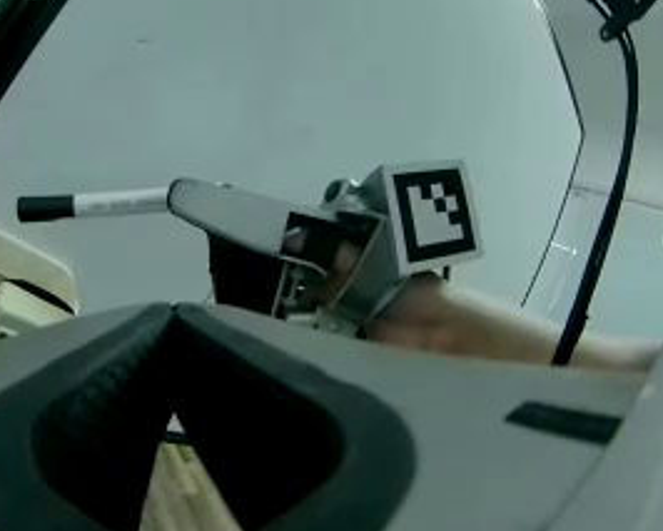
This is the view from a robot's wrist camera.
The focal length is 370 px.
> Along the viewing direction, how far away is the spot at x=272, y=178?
0.354 m
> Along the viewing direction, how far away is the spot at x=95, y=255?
0.271 m
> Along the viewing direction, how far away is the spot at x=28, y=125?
0.192 m
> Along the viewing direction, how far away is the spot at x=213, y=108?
0.283 m
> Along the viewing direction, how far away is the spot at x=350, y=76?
0.370 m
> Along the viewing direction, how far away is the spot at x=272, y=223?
0.220 m
